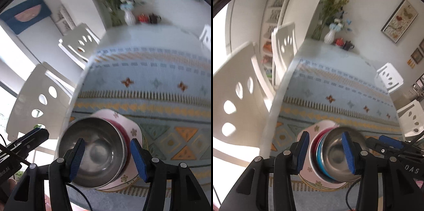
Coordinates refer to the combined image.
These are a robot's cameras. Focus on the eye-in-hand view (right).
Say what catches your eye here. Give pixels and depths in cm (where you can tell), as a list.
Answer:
- table [334,90]: 42.5 cm
- steel bowl [335,155]
- red cup [338,40]: 77.9 cm
- dark mug [347,44]: 80.6 cm
- pink flowered plate [309,170]: 19.4 cm
- red bowl [320,134]

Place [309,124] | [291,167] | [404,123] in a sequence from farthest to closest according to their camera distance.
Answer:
[404,123], [309,124], [291,167]

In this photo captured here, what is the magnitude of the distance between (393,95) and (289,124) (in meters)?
1.831

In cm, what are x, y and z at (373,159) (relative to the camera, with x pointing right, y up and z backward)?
(4.1, -4.1, -5.9)

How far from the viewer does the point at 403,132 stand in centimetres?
44.8

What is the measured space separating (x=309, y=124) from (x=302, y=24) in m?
0.761

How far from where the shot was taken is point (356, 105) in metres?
0.419

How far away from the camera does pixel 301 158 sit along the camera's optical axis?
78 mm

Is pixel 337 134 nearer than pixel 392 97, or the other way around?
pixel 337 134

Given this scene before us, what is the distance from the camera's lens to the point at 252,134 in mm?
289

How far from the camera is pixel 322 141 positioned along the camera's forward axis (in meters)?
0.160

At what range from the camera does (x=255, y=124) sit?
1.018 ft

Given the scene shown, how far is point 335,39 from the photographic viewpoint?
0.806m

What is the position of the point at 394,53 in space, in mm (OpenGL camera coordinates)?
(899, 648, -822)

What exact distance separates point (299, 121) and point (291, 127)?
0.031 metres

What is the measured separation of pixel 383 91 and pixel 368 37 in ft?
2.014

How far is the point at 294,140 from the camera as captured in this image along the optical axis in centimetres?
25.8

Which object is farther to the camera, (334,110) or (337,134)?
(334,110)
